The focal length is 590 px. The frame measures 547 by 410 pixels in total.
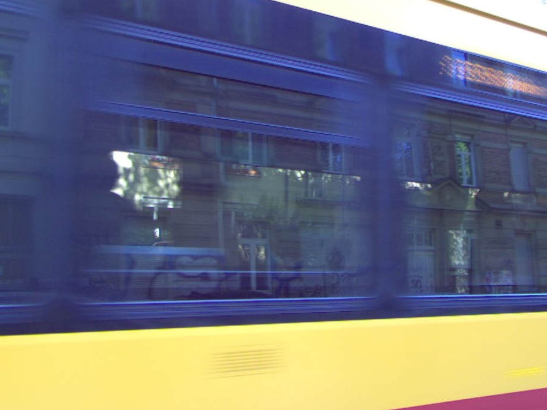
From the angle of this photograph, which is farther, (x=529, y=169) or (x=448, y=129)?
(x=529, y=169)

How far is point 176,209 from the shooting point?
271 cm

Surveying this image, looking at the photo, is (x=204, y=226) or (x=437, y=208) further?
(x=437, y=208)

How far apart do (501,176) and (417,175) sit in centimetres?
465

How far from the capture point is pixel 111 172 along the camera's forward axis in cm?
494

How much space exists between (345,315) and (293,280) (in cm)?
37

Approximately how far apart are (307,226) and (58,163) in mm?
2536

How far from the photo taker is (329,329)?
3.11 m

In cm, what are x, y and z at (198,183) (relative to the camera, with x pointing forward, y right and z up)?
(279, -36, 9)

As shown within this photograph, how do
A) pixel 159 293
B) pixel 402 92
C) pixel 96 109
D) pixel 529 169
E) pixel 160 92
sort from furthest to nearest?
pixel 529 169, pixel 96 109, pixel 402 92, pixel 160 92, pixel 159 293

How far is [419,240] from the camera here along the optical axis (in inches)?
146

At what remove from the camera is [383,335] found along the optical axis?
10.9 feet

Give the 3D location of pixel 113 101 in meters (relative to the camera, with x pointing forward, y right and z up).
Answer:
(4.69, -1.27, 0.79)

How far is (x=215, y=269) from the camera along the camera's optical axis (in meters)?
2.77

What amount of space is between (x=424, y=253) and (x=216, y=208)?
146 centimetres

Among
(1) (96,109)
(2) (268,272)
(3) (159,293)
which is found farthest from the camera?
(1) (96,109)

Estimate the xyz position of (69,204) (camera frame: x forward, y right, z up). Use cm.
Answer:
(485, -170, 1)

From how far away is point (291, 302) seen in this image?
2981mm

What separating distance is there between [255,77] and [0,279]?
151cm

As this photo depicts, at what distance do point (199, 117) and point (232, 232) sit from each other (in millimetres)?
560

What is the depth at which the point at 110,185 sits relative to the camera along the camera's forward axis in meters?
4.79

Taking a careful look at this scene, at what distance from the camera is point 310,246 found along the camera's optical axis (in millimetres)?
3273

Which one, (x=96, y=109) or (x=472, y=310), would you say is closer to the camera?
(x=472, y=310)
